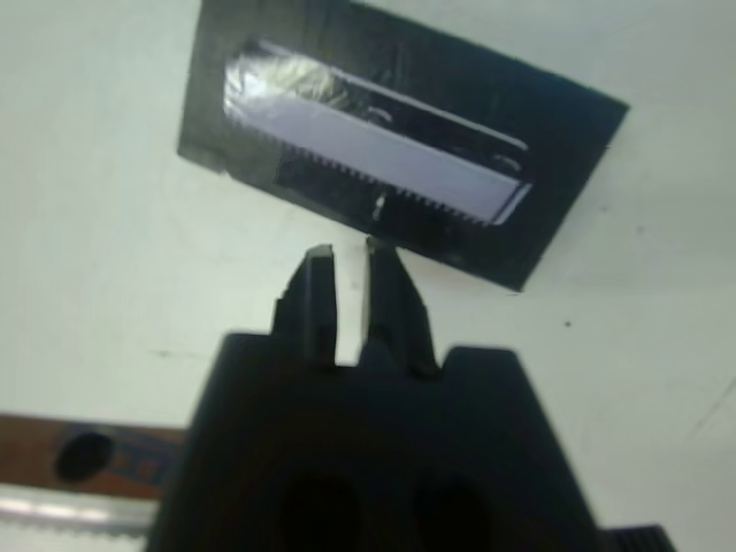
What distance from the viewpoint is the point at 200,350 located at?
16.4 cm

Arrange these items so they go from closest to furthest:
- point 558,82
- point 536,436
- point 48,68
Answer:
1. point 536,436
2. point 558,82
3. point 48,68

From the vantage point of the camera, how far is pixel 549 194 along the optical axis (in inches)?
3.44

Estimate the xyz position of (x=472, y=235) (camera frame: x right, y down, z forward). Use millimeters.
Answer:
(35, -12, 95)

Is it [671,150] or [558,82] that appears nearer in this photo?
[558,82]

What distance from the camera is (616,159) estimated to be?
104 millimetres

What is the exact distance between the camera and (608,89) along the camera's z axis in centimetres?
9.8

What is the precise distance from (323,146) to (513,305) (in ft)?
0.292

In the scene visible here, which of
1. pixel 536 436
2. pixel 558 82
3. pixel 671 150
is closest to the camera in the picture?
pixel 536 436

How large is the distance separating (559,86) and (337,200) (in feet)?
0.201

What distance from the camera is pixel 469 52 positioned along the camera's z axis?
81 millimetres

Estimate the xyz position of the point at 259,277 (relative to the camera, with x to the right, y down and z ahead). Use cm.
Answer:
(-3.7, 0.0, 14.3)

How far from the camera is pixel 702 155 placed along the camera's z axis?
0.323 ft

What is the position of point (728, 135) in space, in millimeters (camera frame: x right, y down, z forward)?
(113, -42, 95)

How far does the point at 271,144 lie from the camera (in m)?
0.100

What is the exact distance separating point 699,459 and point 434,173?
16.4cm

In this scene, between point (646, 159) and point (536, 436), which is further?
point (646, 159)

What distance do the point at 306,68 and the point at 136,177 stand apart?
9.2cm

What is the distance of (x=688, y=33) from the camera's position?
89 mm

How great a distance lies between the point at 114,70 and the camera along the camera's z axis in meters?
0.126

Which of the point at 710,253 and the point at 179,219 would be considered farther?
the point at 179,219

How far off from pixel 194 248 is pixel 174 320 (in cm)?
4.0

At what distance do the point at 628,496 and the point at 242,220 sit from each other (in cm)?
20.5
